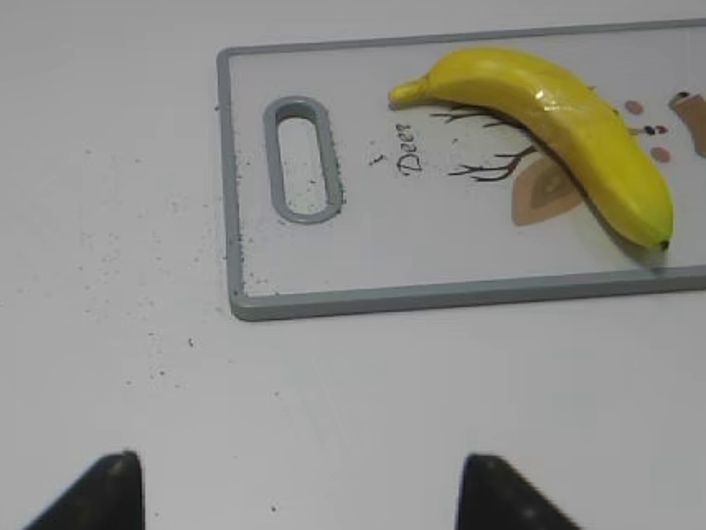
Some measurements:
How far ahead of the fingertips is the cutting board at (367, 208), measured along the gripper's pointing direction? I'd say 0.344 metres.
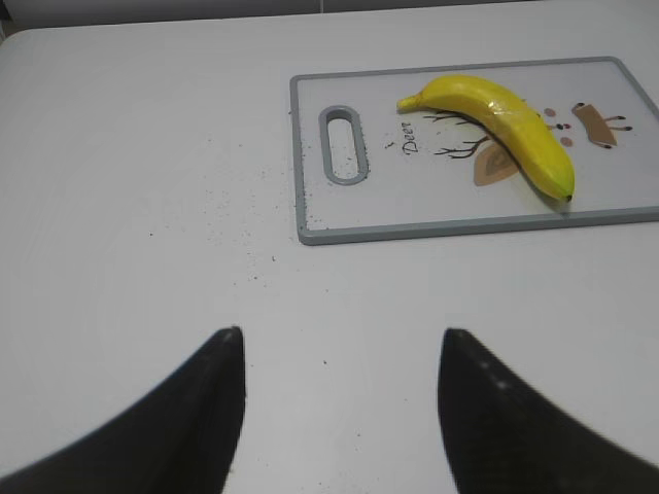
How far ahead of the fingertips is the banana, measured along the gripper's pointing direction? I'd say 0.353 metres.
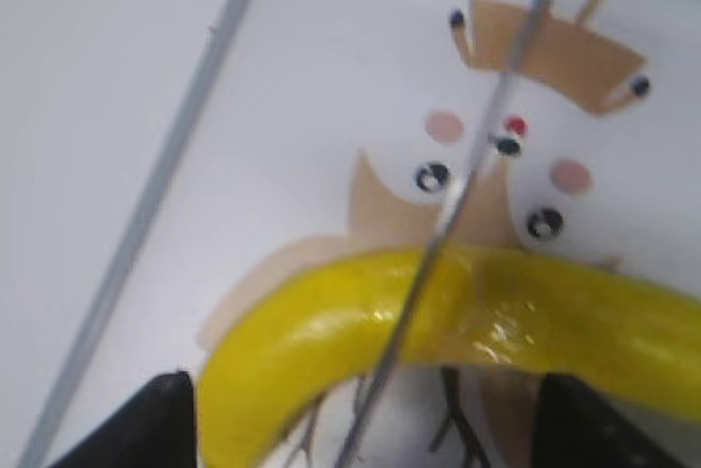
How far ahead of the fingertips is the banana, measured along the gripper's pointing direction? I'd say 0.100 metres.
